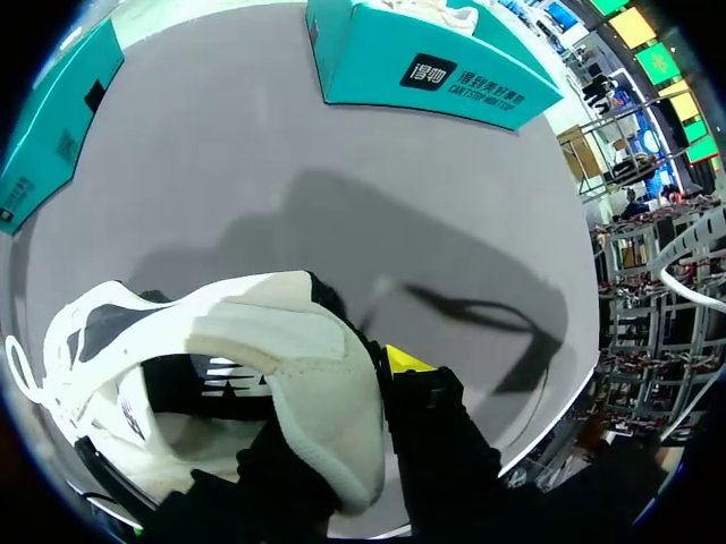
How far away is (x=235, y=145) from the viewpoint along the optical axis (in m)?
0.20

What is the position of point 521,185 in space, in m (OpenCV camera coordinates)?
(0.254, -0.126, 0.328)

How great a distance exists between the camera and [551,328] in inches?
12.32

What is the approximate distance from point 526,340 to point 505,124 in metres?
0.36

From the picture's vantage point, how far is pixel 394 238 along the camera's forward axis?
241 mm

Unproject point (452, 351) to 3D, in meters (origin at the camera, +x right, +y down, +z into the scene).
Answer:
(0.093, 0.102, 0.244)

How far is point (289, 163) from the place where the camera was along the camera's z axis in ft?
0.72

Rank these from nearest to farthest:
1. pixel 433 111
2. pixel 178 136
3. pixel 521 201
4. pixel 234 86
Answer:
pixel 178 136 → pixel 234 86 → pixel 433 111 → pixel 521 201

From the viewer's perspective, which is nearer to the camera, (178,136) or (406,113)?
(178,136)

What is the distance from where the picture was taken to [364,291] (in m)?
0.22

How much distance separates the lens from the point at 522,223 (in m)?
0.31

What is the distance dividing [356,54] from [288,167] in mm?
136

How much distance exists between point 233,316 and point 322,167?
193mm

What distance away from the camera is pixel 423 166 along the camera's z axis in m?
0.27

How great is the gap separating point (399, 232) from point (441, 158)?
0.409 feet

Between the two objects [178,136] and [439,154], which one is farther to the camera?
[439,154]

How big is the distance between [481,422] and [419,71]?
446mm

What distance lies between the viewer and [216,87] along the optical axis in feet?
0.66

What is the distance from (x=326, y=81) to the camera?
22.0cm

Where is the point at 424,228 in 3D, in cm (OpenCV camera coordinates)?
(6.1, -3.5, 25.4)

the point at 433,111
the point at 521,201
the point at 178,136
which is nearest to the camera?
the point at 178,136

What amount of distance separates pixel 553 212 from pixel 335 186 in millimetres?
407

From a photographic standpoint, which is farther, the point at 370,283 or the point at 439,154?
the point at 439,154
